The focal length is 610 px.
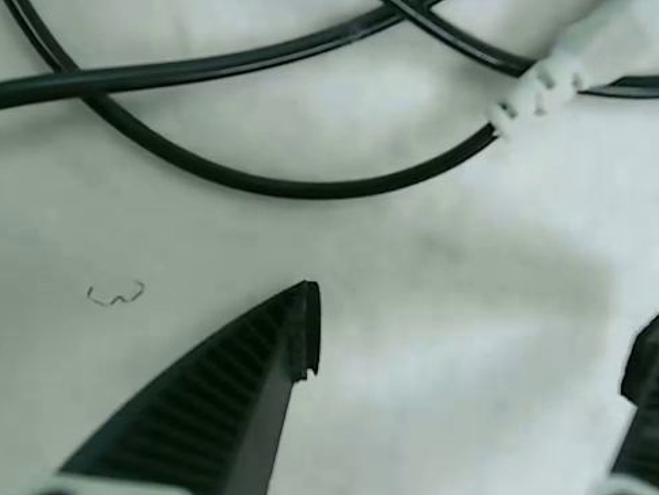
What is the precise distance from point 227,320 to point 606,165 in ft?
0.265

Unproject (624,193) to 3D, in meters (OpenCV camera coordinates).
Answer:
(0.057, -0.010, 0.116)

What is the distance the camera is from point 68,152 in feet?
0.393

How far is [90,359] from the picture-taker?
131 millimetres

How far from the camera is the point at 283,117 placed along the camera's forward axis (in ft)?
0.377

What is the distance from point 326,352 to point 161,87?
0.061 m

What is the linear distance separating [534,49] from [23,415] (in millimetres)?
127

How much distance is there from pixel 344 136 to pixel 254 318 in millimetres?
38

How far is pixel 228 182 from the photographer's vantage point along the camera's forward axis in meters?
0.115

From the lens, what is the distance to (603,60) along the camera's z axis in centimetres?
9.3

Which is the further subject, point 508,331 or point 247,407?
point 508,331

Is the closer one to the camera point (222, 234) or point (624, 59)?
point (624, 59)

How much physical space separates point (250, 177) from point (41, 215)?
0.043m

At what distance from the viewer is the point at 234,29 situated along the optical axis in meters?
0.111

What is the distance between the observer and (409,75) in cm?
11.2

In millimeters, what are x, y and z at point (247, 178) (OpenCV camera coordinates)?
(-15, -13, 115)

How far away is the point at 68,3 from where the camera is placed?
0.367 feet

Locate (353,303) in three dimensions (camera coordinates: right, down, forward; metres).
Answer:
(0.005, 0.012, 0.125)

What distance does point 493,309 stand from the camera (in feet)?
0.407

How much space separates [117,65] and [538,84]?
75 millimetres

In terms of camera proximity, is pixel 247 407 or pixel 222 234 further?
pixel 222 234
